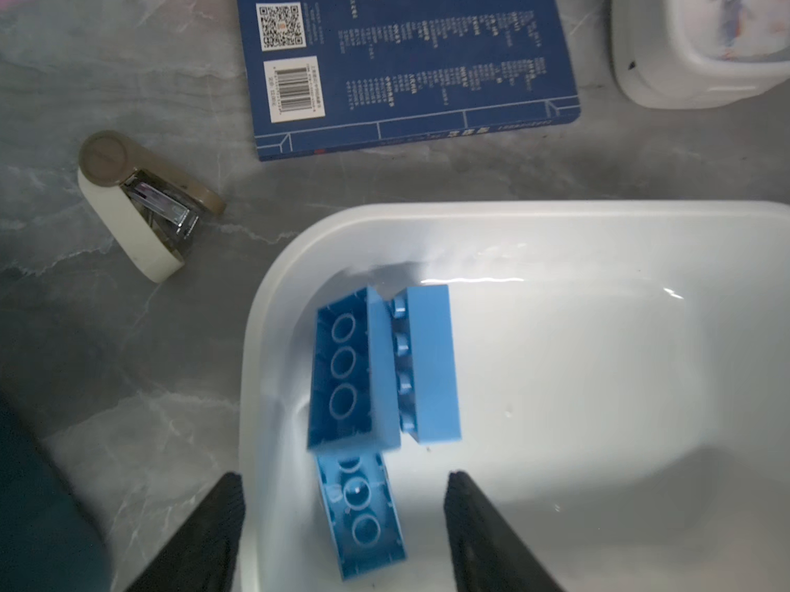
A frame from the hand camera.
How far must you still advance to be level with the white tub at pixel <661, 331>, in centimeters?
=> ~9.7 centimeters.
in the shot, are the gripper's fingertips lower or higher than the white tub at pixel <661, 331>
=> Lower.
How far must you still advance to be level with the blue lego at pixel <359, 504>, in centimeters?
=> ~3.7 centimeters.
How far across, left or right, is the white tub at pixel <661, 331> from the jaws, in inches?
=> 6.7 inches to the right.
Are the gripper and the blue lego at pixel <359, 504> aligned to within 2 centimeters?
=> No.
